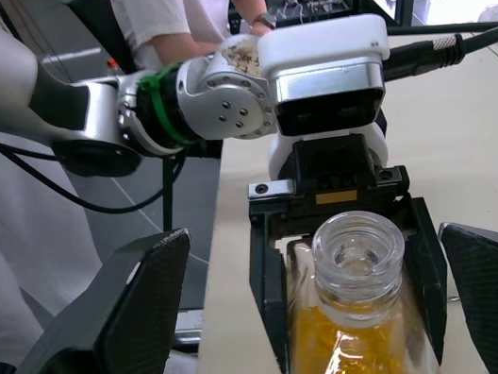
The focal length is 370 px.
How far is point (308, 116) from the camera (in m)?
0.136
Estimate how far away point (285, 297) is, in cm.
14.6
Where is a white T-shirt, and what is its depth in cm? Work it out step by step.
Position in the image: (147, 12)
Edges: (122, 29), (227, 29)
Span in the image = 227 - 122 = 105 px
True span ≈ 25.6 cm
Distance = focal length · true span / span in the image = 370 · 25.6 / 105 = 90.2 cm
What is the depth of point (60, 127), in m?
0.271
